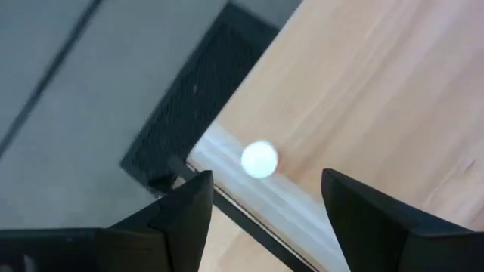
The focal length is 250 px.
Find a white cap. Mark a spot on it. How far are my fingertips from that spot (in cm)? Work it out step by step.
Where the fingertips would meet: pixel (267, 181), depth ~ 11.0 cm
White cap: pixel (259, 159), depth ~ 17.8 cm
Forward = object depth - fingertip depth = 17.8 - 11.0 = 6.8 cm
Right of the fingertips ~ 0.1 cm
Down from the fingertips ~ -0.4 cm
Distance = sqrt(forward**2 + right**2 + down**2) = sqrt(6.8**2 + 0.1**2 + (-0.4)**2) = 6.8 cm
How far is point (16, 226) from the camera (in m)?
1.463
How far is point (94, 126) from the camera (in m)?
1.366
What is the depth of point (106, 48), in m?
1.369
